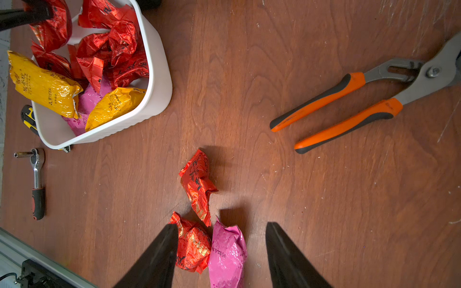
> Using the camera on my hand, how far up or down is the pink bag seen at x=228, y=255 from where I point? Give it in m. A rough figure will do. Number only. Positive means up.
-0.11
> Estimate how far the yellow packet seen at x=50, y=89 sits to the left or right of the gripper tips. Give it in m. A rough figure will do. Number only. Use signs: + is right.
-0.26
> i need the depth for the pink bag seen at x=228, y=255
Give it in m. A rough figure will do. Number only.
0.19
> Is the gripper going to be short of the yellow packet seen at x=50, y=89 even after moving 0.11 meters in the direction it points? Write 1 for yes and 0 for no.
1
